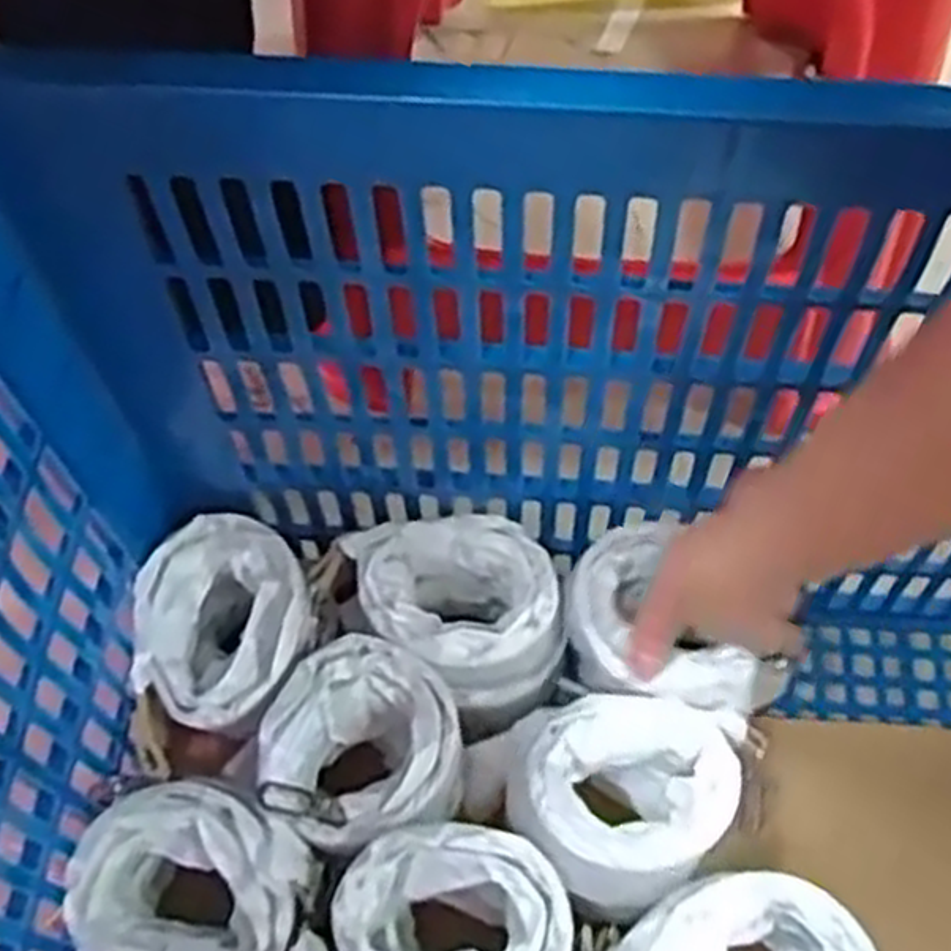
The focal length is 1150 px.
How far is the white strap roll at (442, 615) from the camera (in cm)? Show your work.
Edges: (357, 606), (561, 606)
Physical size ≈ 10.9 cm
Size in pixels = 561 − 357 = 204 px
Distance from the camera = focal length × physical size ÷ size in pixels = 1150 × 10.9 ÷ 204 = 61.4 cm
